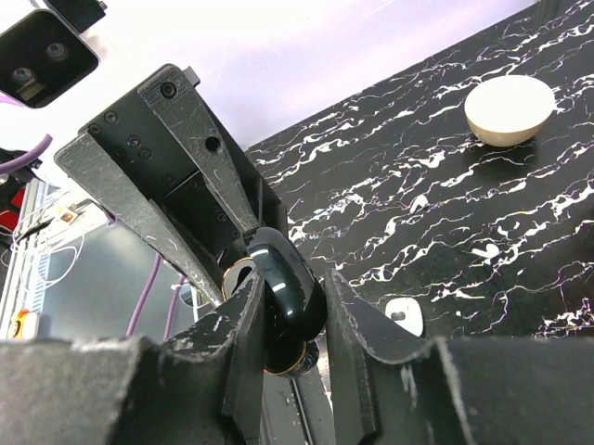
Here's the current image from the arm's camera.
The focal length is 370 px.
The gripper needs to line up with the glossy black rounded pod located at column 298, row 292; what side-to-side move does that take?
Right: 0.001 m
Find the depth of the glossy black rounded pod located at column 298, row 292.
0.127 m
